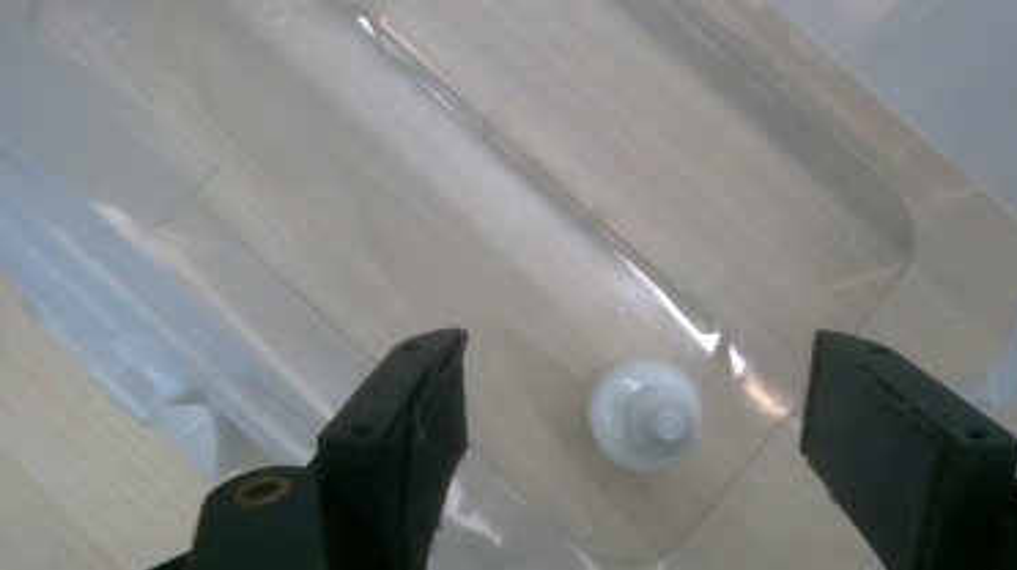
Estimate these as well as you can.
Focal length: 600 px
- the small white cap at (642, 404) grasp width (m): 0.04
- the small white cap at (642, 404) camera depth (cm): 22
